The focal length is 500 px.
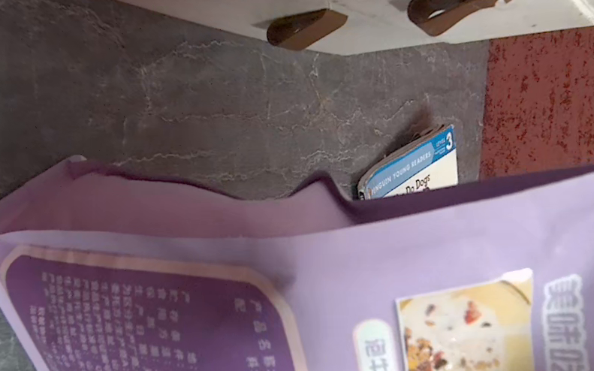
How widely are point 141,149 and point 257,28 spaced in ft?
0.30

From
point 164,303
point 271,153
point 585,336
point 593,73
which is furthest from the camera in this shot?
point 593,73

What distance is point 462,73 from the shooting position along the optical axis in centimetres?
58.2

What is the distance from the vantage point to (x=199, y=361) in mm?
123

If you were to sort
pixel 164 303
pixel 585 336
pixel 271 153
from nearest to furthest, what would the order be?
pixel 585 336 < pixel 164 303 < pixel 271 153

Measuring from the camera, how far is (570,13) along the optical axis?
25.5cm

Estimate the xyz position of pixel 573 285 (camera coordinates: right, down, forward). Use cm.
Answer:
(5.0, 1.7, 10.0)

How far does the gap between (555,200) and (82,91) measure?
6.99 inches

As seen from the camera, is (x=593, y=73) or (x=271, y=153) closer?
(x=271, y=153)

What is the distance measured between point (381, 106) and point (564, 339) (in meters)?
0.34

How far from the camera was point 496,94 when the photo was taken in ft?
2.34

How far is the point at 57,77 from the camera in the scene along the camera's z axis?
0.20 meters

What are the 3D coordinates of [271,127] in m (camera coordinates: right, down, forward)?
(-0.017, -0.033, 0.310)

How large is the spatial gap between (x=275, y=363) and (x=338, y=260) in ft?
0.09

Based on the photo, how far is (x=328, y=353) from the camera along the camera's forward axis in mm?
113

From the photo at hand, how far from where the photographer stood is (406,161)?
44.2cm

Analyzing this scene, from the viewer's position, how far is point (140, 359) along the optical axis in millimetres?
132

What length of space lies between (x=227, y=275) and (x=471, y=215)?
0.176 feet

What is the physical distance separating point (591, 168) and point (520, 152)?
633 mm

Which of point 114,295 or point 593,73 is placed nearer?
point 114,295

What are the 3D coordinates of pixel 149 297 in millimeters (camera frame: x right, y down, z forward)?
(-38, 27, 126)

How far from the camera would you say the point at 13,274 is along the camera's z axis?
0.15 metres
